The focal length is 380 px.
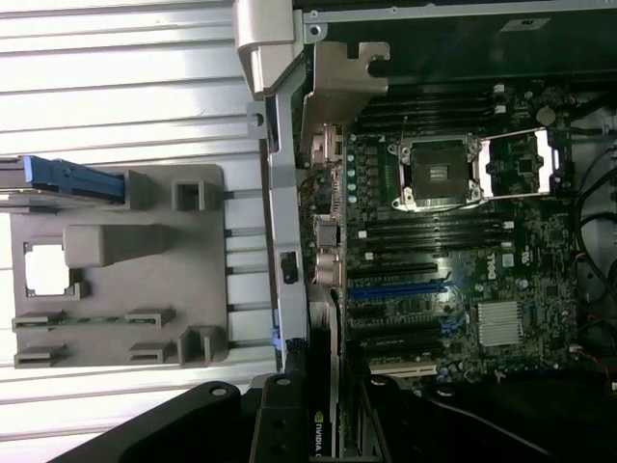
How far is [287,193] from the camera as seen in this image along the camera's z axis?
9.21 inches

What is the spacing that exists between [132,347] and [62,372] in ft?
0.310

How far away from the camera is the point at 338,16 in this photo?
232mm

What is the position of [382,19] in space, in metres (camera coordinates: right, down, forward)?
(0.046, -0.134, 0.233)

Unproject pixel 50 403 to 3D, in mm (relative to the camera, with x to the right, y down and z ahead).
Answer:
(-278, 181, 405)

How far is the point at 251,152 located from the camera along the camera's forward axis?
40.1cm

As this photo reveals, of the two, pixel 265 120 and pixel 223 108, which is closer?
pixel 265 120

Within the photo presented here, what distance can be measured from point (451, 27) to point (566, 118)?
0.725 ft

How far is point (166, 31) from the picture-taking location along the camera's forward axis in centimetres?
39.3

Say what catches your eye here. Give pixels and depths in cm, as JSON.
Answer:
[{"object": "motherboard", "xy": [454, 290], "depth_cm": 39.3}, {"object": "CPU socket", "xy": [434, 175], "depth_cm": 38.6}]

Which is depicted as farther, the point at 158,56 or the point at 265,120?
the point at 158,56

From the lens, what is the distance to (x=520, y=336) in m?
0.393

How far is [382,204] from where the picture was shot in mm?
387

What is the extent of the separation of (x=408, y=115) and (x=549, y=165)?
0.138m

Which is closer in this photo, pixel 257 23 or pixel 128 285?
pixel 257 23

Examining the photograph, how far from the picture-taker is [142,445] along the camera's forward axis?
2.99 inches

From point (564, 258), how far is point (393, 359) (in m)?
0.209

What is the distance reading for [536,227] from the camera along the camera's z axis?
1.294 ft
